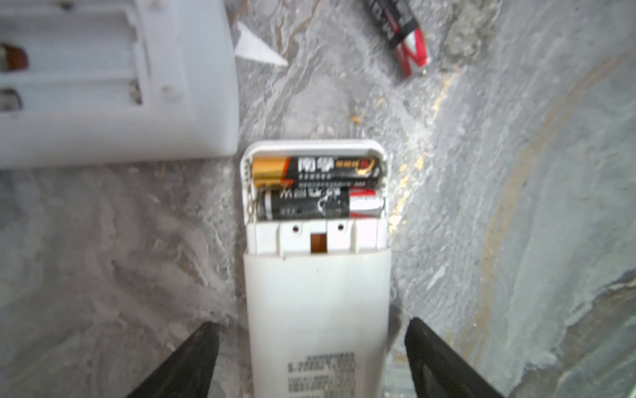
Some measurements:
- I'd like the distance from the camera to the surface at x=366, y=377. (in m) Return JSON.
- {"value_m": 0.09}
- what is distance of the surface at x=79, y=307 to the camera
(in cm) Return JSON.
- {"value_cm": 9}
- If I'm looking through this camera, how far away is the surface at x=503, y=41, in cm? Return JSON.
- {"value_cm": 8}
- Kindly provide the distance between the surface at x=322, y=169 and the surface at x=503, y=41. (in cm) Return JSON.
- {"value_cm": 8}
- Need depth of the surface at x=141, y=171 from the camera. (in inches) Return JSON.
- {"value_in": 3}
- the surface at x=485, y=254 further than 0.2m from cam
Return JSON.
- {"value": false}
